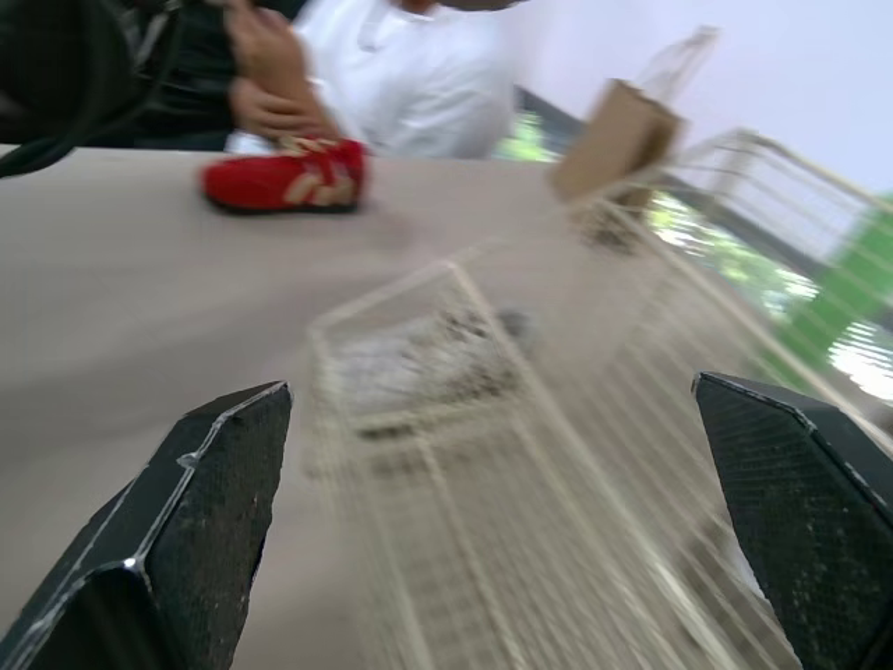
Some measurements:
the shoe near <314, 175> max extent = 15 centimetres
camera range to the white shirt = 80 centimetres
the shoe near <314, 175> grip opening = 7 centimetres
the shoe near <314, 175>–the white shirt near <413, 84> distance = 38 centimetres
